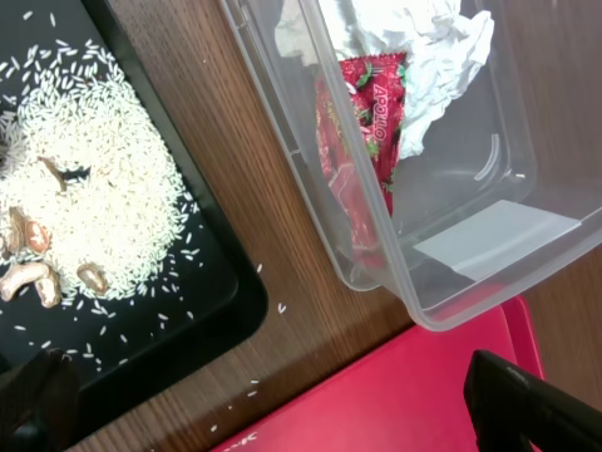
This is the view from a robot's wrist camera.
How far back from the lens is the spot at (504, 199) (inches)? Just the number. 13.2
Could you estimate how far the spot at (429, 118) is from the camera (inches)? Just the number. 11.4
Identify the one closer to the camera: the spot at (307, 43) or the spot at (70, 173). spot at (307, 43)
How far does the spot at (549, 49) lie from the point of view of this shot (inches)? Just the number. 11.4
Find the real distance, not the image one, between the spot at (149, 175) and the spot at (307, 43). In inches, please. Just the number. 4.9
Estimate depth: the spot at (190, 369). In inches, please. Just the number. 10.3
